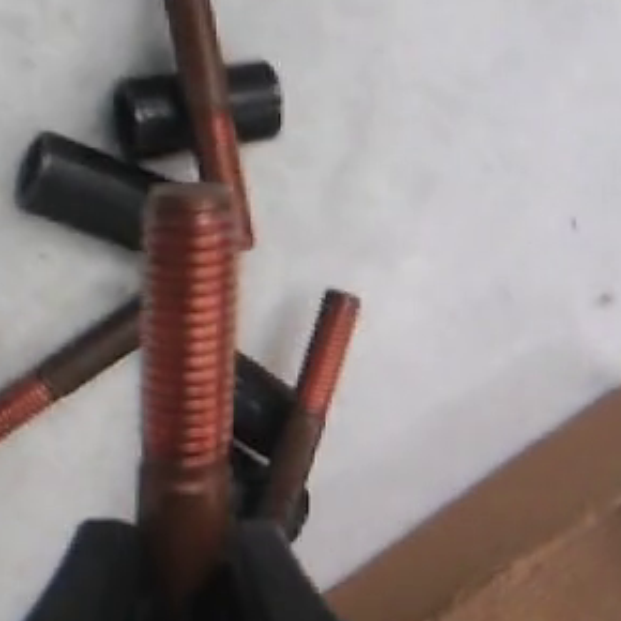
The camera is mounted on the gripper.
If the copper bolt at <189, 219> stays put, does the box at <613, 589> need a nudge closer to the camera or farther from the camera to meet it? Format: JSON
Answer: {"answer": "closer"}
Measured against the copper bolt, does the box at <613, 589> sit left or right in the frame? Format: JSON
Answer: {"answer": "right"}
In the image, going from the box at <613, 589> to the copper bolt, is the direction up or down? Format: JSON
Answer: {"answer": "up"}
